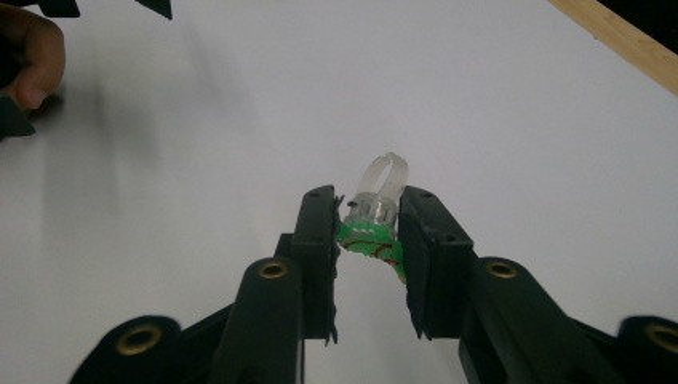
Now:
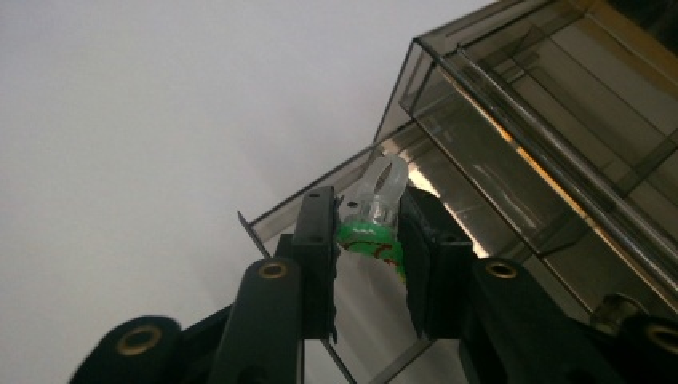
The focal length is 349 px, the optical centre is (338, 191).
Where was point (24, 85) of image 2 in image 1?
[237, 240]
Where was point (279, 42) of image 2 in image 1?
[502, 224]
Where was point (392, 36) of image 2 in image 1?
[638, 235]
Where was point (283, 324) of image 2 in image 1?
on the gripper
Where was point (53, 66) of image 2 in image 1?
[265, 220]
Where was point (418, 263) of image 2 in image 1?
on the gripper
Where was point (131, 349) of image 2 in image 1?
on the gripper
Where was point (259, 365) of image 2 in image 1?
on the gripper
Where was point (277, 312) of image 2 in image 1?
on the gripper
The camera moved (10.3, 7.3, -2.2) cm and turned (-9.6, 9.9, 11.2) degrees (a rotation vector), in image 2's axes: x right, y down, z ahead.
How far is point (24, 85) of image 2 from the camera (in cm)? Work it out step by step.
In image 1: (237, 240)
Lens distortion: small
With the camera's turn undone = (237, 240) rotated by (9.6, -9.9, -11.2) degrees = (176, 208)
Shift in x = 176 - 24 = 152 px
Pixels from centre = 176 - 338 = -162 px
Depth = (focal length * move right - pixels from centre * move ahead) / shift = (349 * 10.3 - (-162) * (-2.2)) / 152 = (3594.7 - 356.4) / 152 = 3238.3 / 152 = 21.3 cm
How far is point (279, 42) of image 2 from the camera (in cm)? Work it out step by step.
In image 1: (502, 224)
Lens distortion: small
With the camera's turn undone = (502, 224) rotated by (9.6, -9.9, -11.2) degrees = (432, 140)
Shift in x = 432 - 279 = 153 px
Pixels from centre = 432 - 338 = 94 px
Depth = (focal length * move right - pixels from centre * move ahead) / shift = (349 * 10.3 - 94 * (-2.2)) / 153 = (3594.7 - (-206.8)) / 153 = 3801.5 / 153 = 24.8 cm
